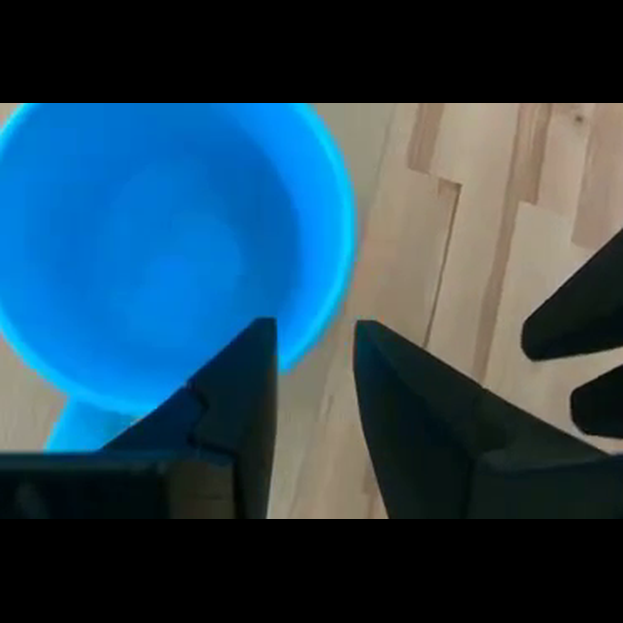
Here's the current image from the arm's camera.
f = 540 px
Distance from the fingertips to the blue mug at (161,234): 9.9 cm.
